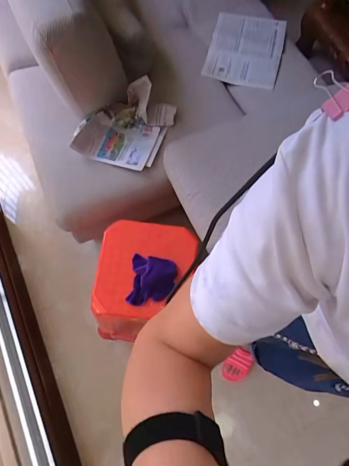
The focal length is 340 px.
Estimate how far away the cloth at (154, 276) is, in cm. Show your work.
Edges: (132, 271), (178, 271)
Actual size: about 12.0 cm
Apparent size = 178 - 132 = 46 px
Depth = focal length * actual size / apparent size = 340 * 12.0 / 46 = 88.7 cm
